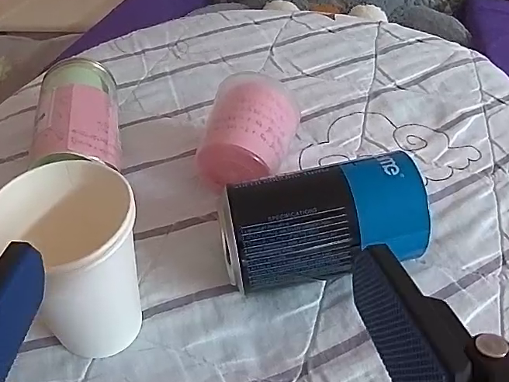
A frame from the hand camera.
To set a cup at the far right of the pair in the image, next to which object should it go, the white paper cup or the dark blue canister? The dark blue canister
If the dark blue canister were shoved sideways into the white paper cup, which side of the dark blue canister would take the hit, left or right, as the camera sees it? Left
